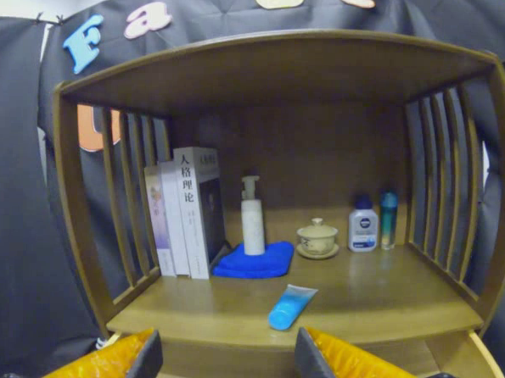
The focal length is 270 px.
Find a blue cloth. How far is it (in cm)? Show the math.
Pixel: (247, 267)
Opposite edges: (218, 263), (290, 258)
Span in the image = sqrt((290 - 218)^2 + (263 - 258)^2) = 72 px
Actual span ≈ 13.4 cm
Distance from the camera = focal length * actual span / span in the image = 270 * 13.4 / 72 = 50.2 cm
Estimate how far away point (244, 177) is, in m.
0.545
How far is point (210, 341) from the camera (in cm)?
29.6
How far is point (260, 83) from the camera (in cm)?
37.0
